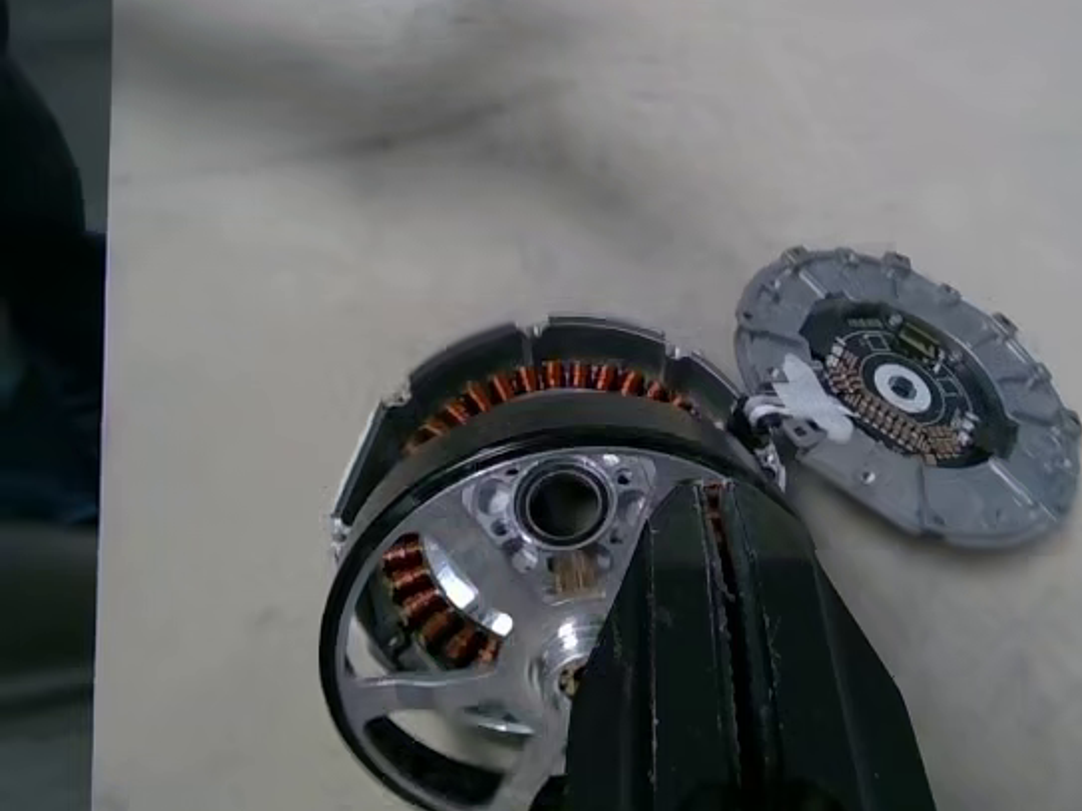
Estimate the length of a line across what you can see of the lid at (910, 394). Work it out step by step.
Real size: about 8.7 cm
Endpoints: (746, 291), (1073, 498)
Size in the image = sqrt((1073 - 746)^2 + (498 - 291)^2) = 387 px
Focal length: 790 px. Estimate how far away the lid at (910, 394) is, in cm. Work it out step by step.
Depth = focal length * real size / size in the image = 790 * 8.7 / 387 = 17.8 cm
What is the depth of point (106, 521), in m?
0.17
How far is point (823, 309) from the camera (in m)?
0.20
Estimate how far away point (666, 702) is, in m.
0.06
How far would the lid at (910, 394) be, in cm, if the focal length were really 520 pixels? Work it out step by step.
Depth = focal length * real size / size in the image = 520 * 8.7 / 387 = 11.7 cm
